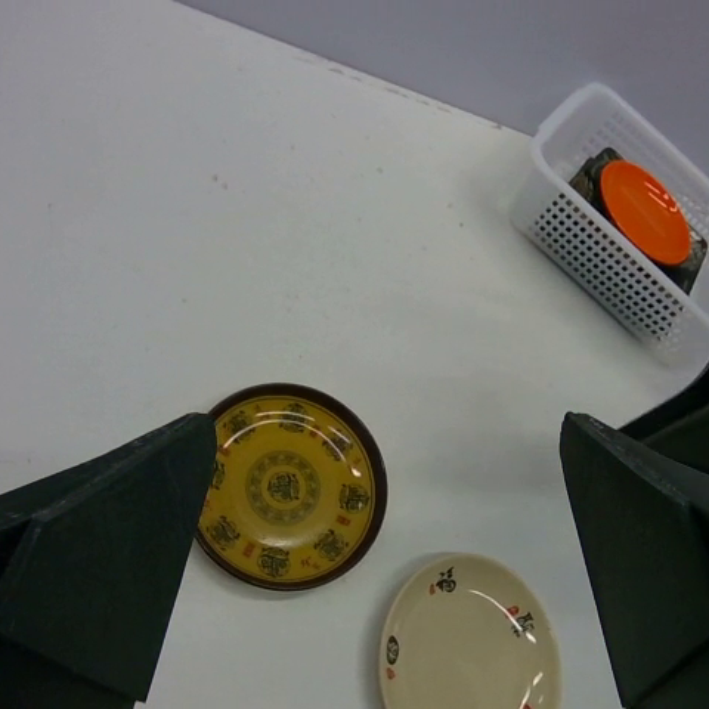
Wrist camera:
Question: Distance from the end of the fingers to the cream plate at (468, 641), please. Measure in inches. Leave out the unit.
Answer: 13.3

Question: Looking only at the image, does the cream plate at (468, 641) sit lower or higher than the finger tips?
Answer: lower

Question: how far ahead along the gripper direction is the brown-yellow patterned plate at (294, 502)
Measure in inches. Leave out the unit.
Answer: 4.0

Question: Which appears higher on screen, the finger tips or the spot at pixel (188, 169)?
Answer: the spot at pixel (188, 169)

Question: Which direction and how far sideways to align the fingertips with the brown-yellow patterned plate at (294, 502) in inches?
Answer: 3.0 left

